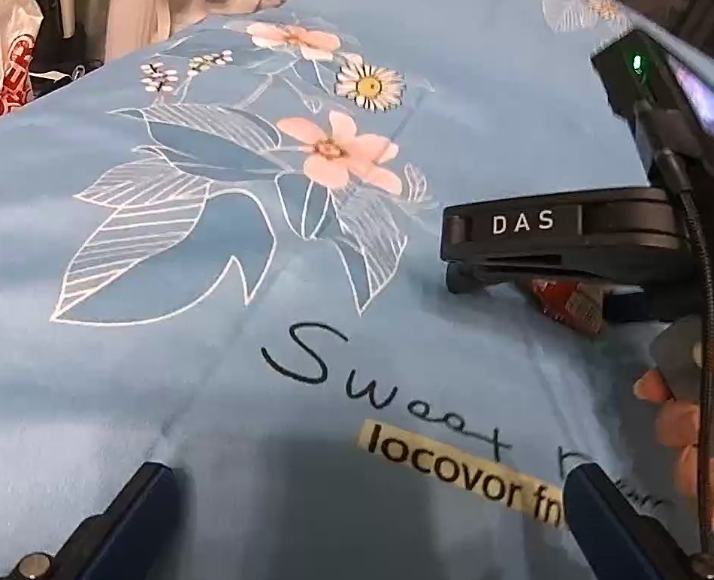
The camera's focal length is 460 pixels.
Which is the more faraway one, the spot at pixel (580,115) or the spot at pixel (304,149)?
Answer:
the spot at pixel (580,115)
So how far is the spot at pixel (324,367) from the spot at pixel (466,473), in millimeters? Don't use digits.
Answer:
fifty-seven millimetres
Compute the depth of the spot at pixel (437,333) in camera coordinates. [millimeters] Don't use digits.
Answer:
one hundred seventy-seven millimetres
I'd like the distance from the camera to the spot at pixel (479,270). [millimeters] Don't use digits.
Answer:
one hundred sixty millimetres
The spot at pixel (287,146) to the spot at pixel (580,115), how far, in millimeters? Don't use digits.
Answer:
four hundred twenty-two millimetres
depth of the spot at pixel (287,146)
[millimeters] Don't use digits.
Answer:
two hundred forty-four millimetres
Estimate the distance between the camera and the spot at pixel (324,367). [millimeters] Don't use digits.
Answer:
one hundred forty-eight millimetres
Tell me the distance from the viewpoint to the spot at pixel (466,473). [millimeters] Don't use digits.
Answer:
one hundred thirty-four millimetres
